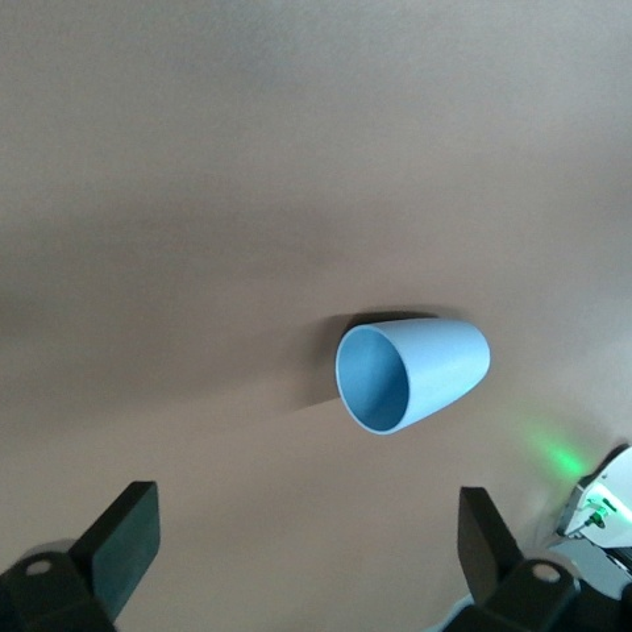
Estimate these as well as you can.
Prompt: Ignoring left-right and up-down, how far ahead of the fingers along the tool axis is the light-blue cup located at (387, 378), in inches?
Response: 9.5 inches

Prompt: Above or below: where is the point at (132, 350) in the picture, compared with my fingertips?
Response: above

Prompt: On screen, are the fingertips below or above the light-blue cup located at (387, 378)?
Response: below

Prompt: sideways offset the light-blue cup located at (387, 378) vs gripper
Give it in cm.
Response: right by 4.7 centimeters

